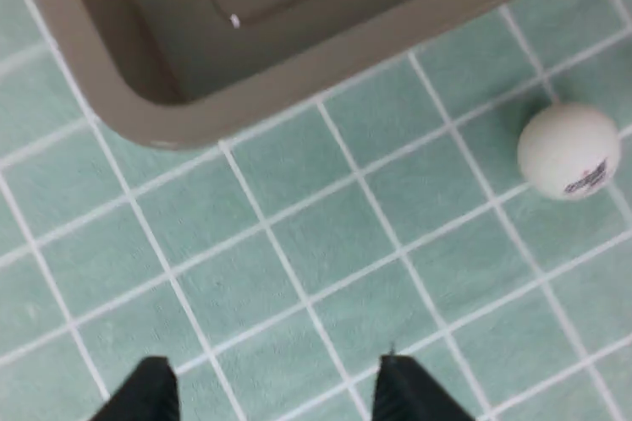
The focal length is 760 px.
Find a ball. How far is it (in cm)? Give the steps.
Pixel: (568, 142)
Opposite edges: (568, 104), (568, 199)
Apparent size = 199 - 104 = 95 px
True size ≈ 3.9 cm
Distance from the camera = focal length * true size / apparent size = 760 * 3.9 / 95 = 31.2 cm
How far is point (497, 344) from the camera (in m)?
0.335
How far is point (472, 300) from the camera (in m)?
0.338
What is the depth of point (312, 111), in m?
0.350
